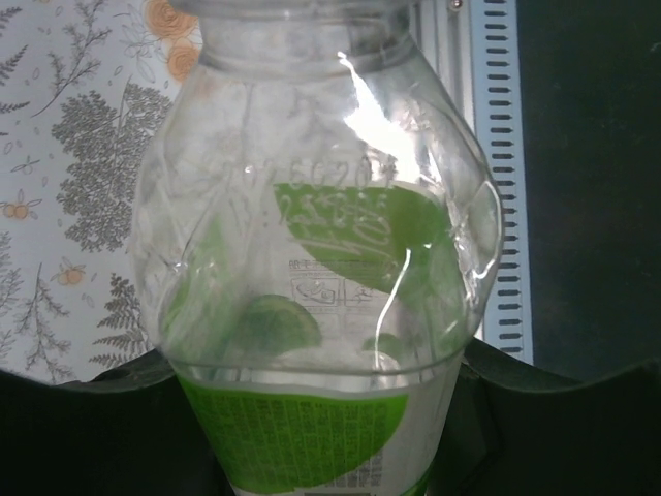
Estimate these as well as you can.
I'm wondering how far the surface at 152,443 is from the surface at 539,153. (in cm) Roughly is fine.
35 centimeters
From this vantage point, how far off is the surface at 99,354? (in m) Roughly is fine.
0.29 meters
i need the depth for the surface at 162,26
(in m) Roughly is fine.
0.31 meters
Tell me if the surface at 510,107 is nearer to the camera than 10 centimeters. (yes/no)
no
